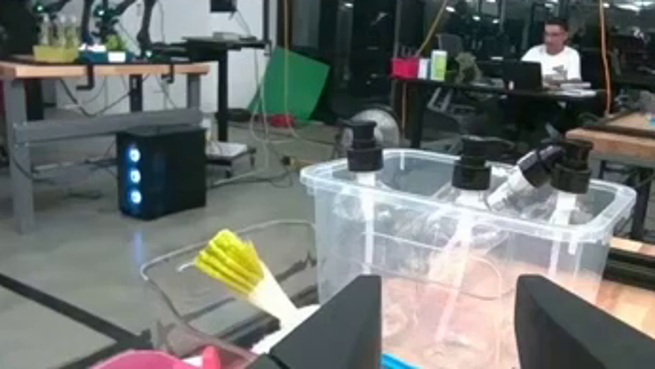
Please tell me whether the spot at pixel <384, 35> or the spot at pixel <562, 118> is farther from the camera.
The spot at pixel <384, 35>
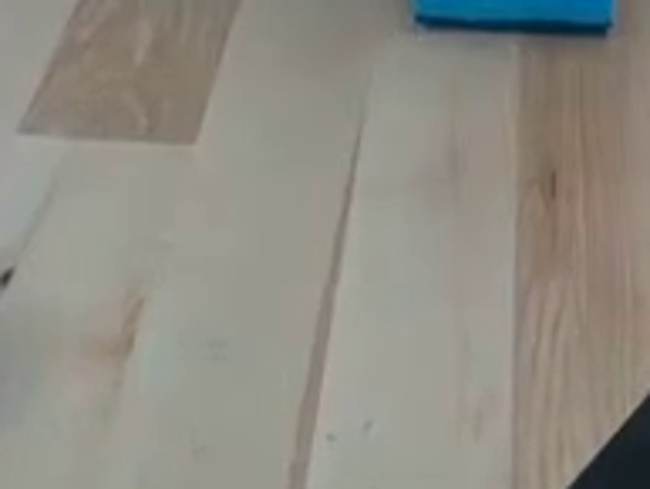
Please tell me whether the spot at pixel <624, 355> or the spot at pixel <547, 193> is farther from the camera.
The spot at pixel <547, 193>
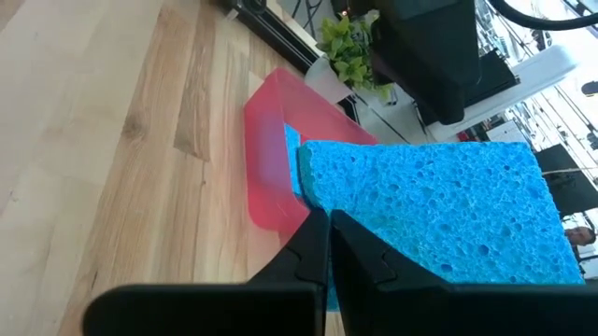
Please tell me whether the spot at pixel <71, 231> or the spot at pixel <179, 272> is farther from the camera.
The spot at pixel <179, 272>
